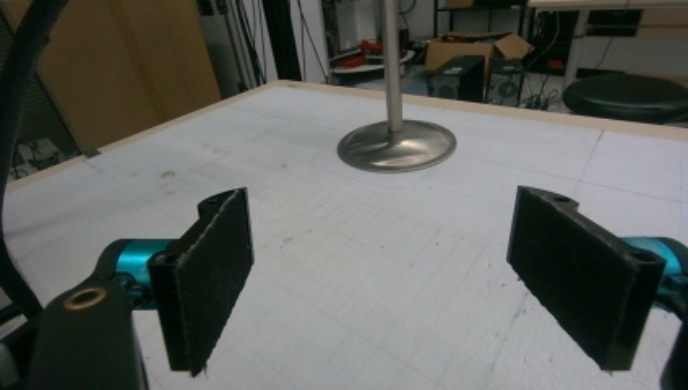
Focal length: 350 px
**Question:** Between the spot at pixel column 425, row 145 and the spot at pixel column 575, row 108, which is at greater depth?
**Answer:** the spot at pixel column 575, row 108

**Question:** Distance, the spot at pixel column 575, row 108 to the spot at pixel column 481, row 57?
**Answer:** 986 mm

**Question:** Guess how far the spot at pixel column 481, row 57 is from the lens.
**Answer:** 1931 mm

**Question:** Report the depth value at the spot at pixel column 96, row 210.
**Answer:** 398 mm

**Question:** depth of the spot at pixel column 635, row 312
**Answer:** 63 mm

